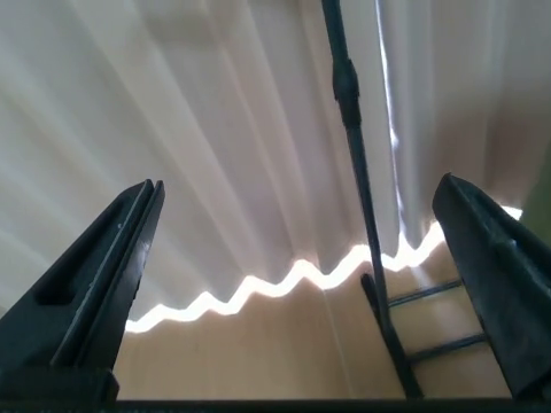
Prompt: Tell me the distance between the camera and the surface at (4, 189).
Response: 32.8 in

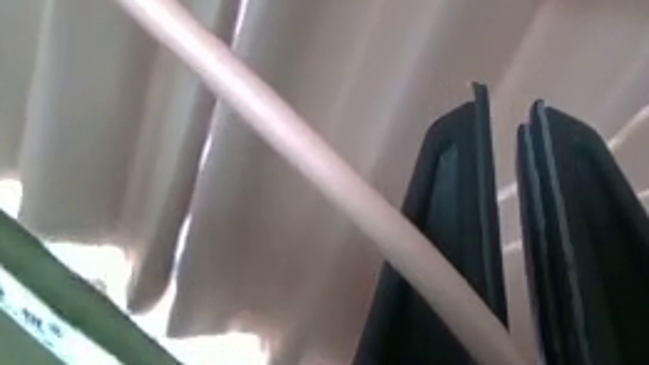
Prompt: Tell me the distance between the camera and the surface at (384, 90).
Response: 32.4 in

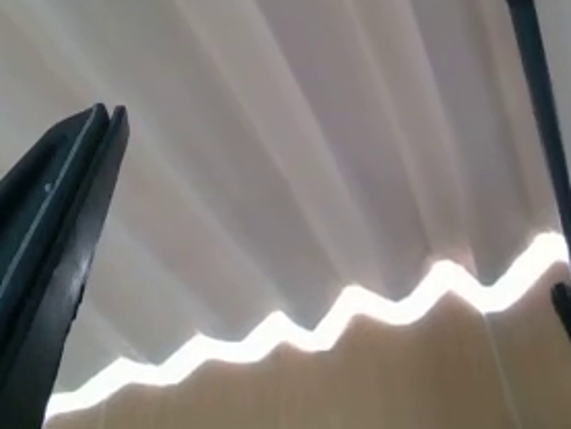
Prompt: Tell me the distance between the camera and the surface at (475, 52).
Response: 36.1 in

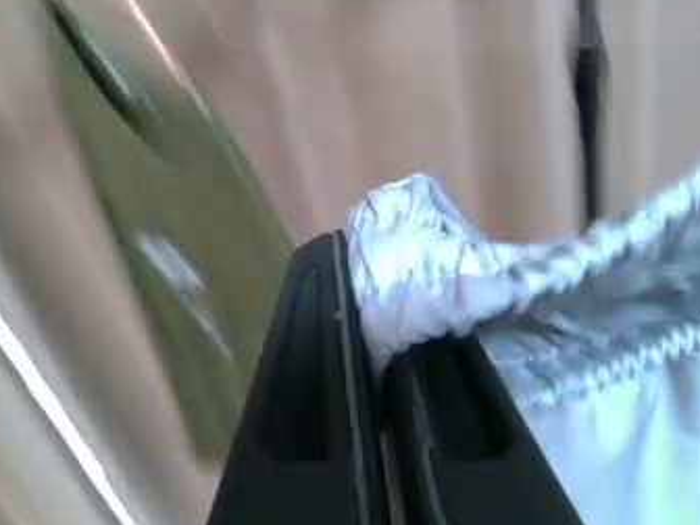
Prompt: Tell me the distance between the camera and the surface at (105, 348).
Response: 31.2 in

